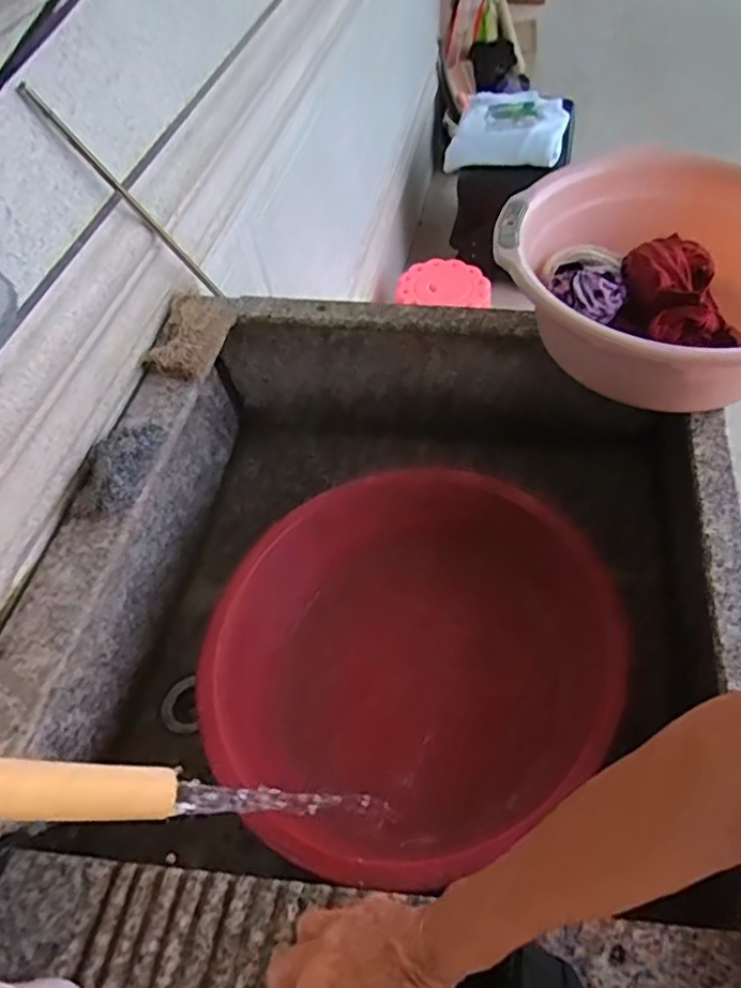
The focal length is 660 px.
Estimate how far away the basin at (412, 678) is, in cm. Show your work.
Endpoints: (195, 672), (629, 672)
Physical size ≈ 42.5 cm
Size in pixels = 629 − 195 = 434 px
Depth = focal length × physical size / size in pixels = 660 × 42.5 / 434 = 64.6 cm
